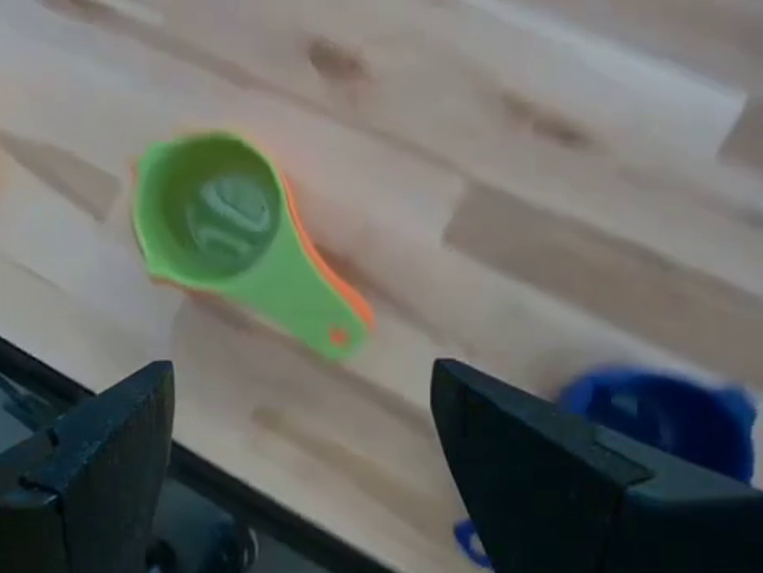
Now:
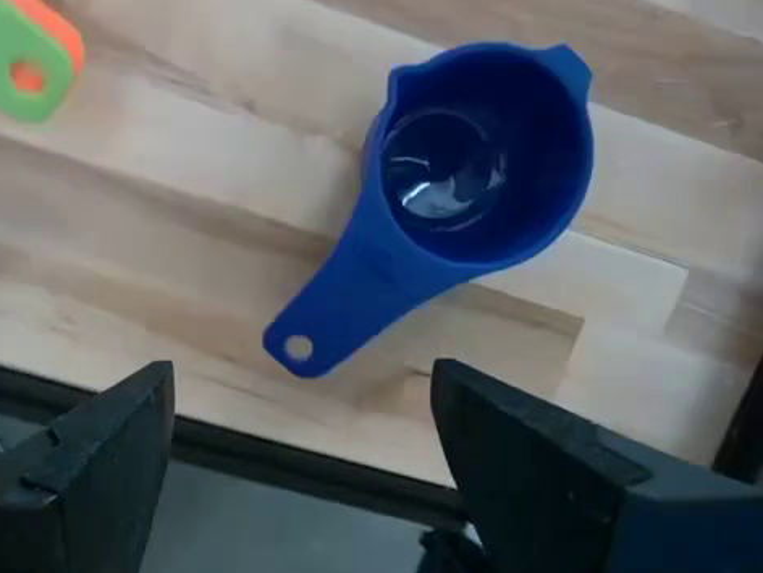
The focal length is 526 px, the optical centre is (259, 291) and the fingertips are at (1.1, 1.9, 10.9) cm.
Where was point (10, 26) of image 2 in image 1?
[337, 309]
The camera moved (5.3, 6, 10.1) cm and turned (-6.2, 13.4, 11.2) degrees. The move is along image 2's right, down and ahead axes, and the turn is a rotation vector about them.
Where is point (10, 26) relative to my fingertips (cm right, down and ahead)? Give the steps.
In image 1: (337, 309)
Lens distortion: small
Without the rotation = (337, 309) rotated by (6.2, -13.4, -11.2) degrees = (210, 249)
Shift in y = 249 - 26 = 223 px
Pixels from centre = 249 - 291 = -42 px
Depth = (focal length * move down - pixels from centre * move ahead) / shift = (526 * 6 - (-42) * 10.1) / 223 = (3156 - (-424.2)) / 223 = 3580.2 / 223 = 16.1 cm
Right of the camera = (x - centre x) * depth / focal length = (10 - 259) * 16.1 / 526 = -7.6 cm
Down from the camera = (y - centre y) * depth / focal length = (26 - 291) * 16.1 / 526 = -8.1 cm
Offset = (right, down, depth) - fingertips = (-7.6, -8.1, 16.1) - (1.1, 1.9, 10.9) = (-8.7, -10.0, 5.2) cm
Between the fingers? no
